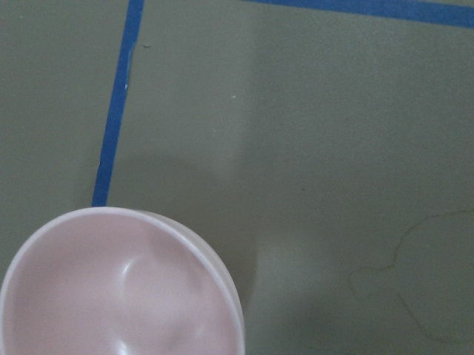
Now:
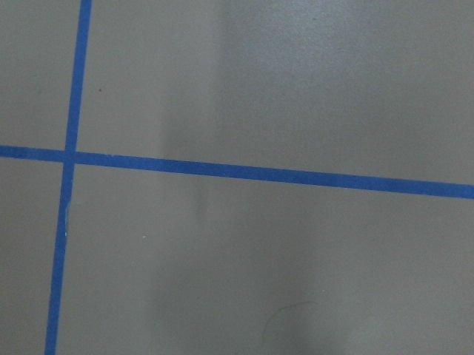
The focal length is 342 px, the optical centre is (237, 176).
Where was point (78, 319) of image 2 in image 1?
[132, 204]
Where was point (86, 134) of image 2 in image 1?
out of view
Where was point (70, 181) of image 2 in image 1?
[138, 14]
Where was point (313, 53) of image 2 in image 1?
out of view
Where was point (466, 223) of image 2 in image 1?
out of view
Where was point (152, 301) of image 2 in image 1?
[234, 187]
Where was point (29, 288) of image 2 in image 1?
[73, 156]
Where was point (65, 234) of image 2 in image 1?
[125, 87]
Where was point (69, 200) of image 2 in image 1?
[134, 40]
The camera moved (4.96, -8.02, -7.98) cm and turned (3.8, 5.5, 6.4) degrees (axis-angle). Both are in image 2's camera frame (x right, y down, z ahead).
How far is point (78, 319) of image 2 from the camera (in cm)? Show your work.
In image 1: (132, 204)
Lens distortion: small
Without the rotation = (132, 204) rotated by (-3.8, -5.5, -6.4) degrees = (99, 242)
Disparity in y = 242 − 319 = -77 px
Pixels from centre = 242 − 176 = 66 px
Depth = (focal length × move down − pixels from centre × move ahead) ÷ disparity = (342 × (-8.02) − 66 × (-7.98)) ÷ (-77) = (-2742.84 − (-526.68)) ÷ (-77) = -2216.16 ÷ (-77) = 28.8 cm
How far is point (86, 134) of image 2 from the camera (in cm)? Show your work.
In image 1: out of view, so can't triangulate
Estimated depth ≈ 28.2 cm
